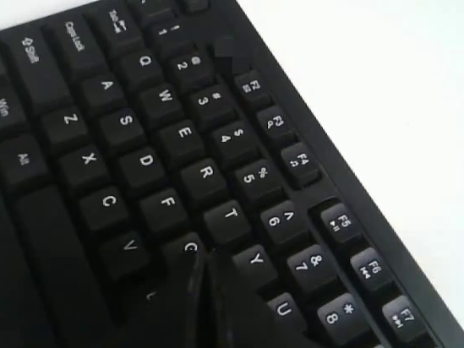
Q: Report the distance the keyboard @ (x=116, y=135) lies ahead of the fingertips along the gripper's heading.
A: Still 5.6 cm.
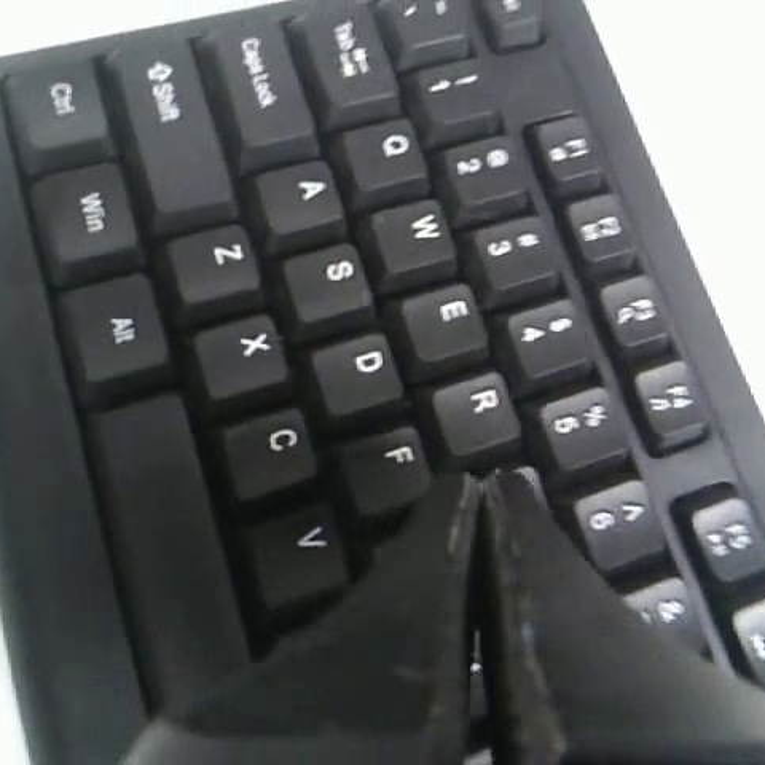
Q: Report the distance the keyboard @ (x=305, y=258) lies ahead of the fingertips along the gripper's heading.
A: Still 4.7 cm.
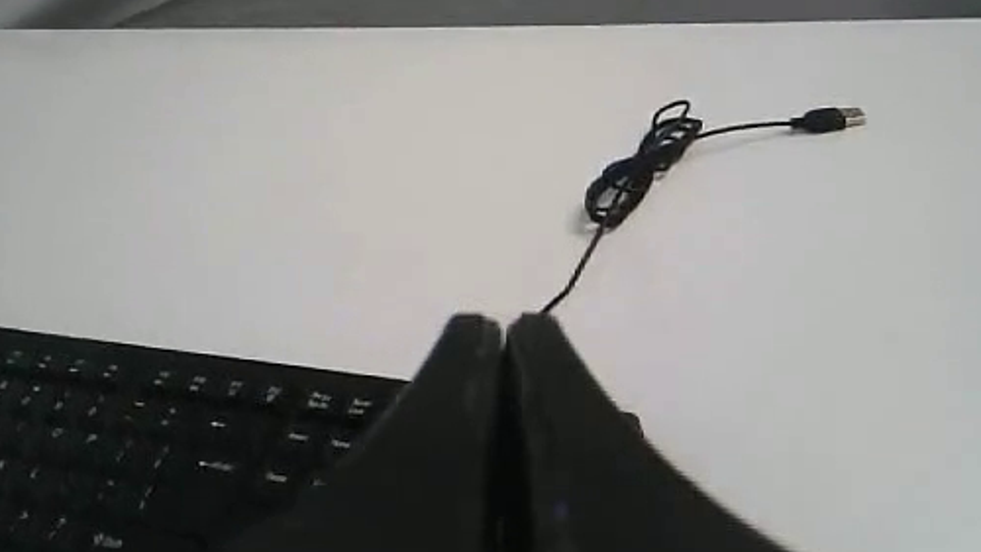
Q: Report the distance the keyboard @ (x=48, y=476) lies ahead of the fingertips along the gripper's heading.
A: Still 23.4 cm.
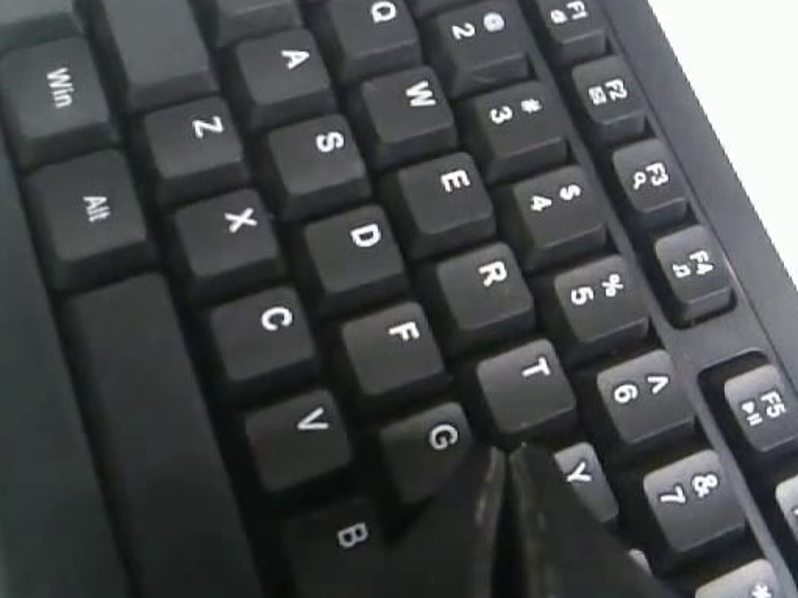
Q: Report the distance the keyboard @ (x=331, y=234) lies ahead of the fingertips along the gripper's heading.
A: Still 3.0 cm.
